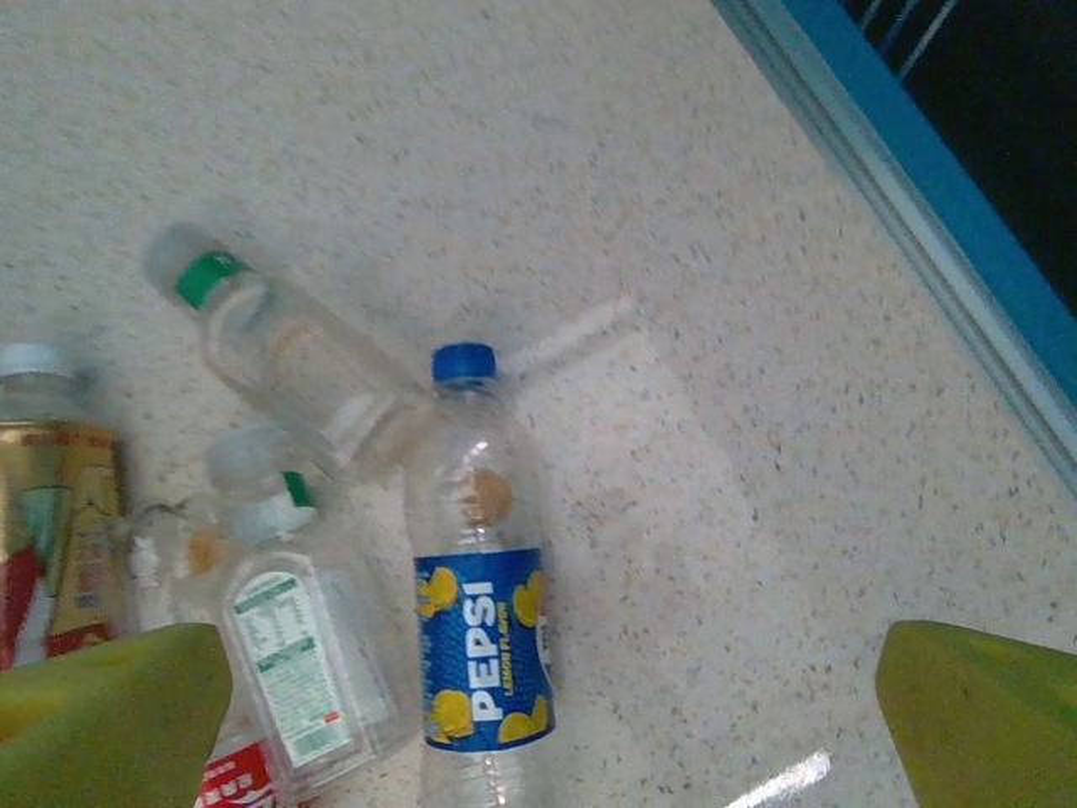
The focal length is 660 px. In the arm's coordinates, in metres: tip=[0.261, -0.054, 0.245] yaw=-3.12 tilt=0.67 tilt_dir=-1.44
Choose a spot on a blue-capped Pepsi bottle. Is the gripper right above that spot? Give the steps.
Blue-capped Pepsi bottle: pixel (473, 478)
Going straight down, the gripper lands at: (593, 580)
Gap right in the image ≈ -0.048 m
Gap up in the image ≈ 0.044 m
Image right, in the arm's axes = (cos(yaw), sin(yaw)) = (cos(-3.12), sin(-3.12)) = (-1.000, -0.022)
Image up, in the arm's axes = (-sin(yaw), cos(yaw)) = (0.022, -1.000)
Move = gap right × image right + gap up × image up = -0.048 × (-1.000, -0.022) + 0.044 × (0.022, -1.000) = (0.049, -0.043) m
Target = tip + move = (0.261, -0.054) + (0.049, -0.043) = (0.310, -0.097) m
Length of the move = √(0.049² + (-0.043)²) = 0.065 m
Lined up (within 0.02 m)? 0.065 ≥ 0.02, so no
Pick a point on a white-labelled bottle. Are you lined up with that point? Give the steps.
White-labelled bottle: pixel (297, 362)
Going straight down, the gripper lands at: (593, 580)
Gap right in the image ≈ -0.131 m
Gap up in the image ≈ 0.099 m
Image right, in the arm's axes = (cos(yaw), sin(yaw)) = (cos(-3.12), sin(-3.12)) = (-1.000, -0.022)
Image up, in the arm's axes = (-sin(yaw), cos(yaw)) = (0.022, -1.000)
Move = gap right × image right + gap up × image up = -0.131 × (-1.000, -0.022) + 0.099 × (0.022, -1.000) = (0.133, -0.096) m
Target = tip + move = (0.261, -0.054) + (0.133, -0.096) = (0.394, -0.150) m
Length of the move = √(0.133² + (-0.096)²) = 0.164 m
Lined up (within 0.02 m)? 0.164 ≥ 0.02, so no
